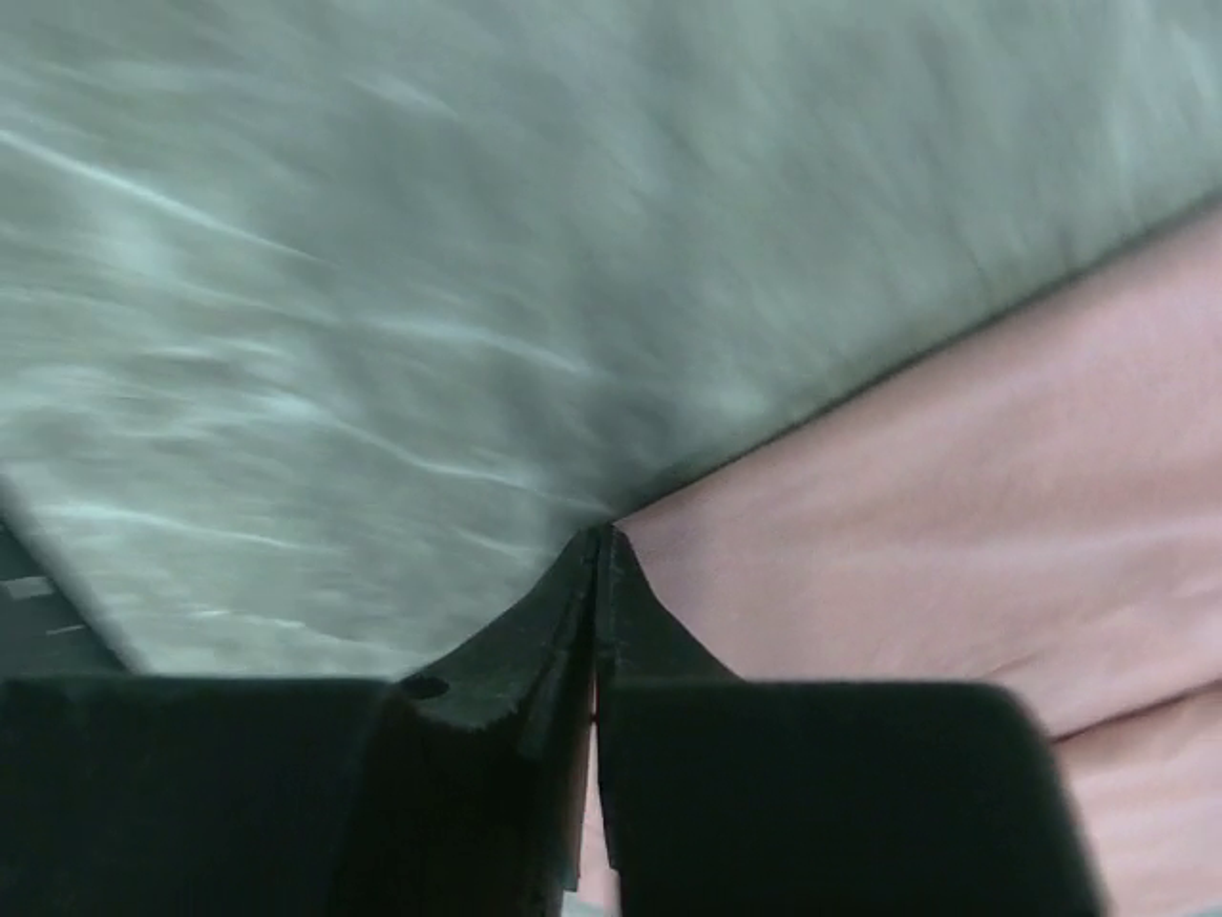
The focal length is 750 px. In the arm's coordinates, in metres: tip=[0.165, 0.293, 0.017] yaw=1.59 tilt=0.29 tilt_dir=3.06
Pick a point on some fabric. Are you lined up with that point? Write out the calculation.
Fabric: at (1003, 516)
Going straight down, the gripper lands at: (599, 530)
Offset right in the image: about 0.084 m
Offset up in the image: about 0.001 m
Image right, in the arm's axes = (cos(yaw), sin(yaw)) = (cos(1.59), sin(1.59)) = (-0.019, 1.000)
Image up, in the arm's axes = (-sin(yaw), cos(yaw)) = (-1.000, -0.019)
Move = offset right * image right + offset up * image up = 0.084 * (-0.019, 1.000) + 0.001 * (-1.000, -0.019) = (-0.003, 0.084) m
Goal = tip + move = (0.165, 0.293) + (-0.003, 0.084) = (0.162, 0.377) m
Distance to move = sqrt((-0.003)^2 + 0.084^2) = 0.084 m
Lined up (within 0.02 m)? 0.084 >= 0.02, so no
